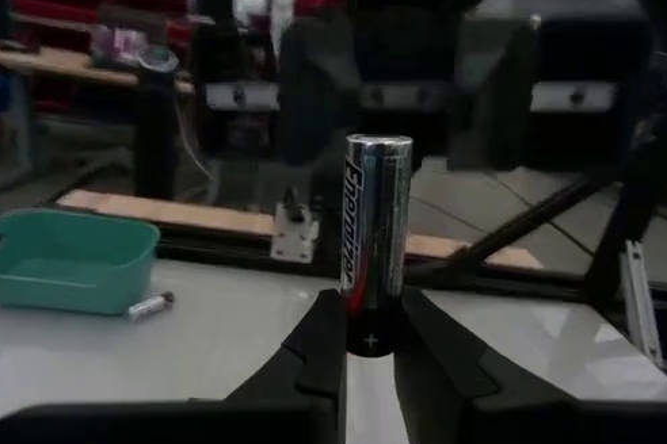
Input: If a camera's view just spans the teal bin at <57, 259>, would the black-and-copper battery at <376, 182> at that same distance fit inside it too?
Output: Yes
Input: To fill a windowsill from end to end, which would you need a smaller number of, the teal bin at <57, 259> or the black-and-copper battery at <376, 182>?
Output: The teal bin
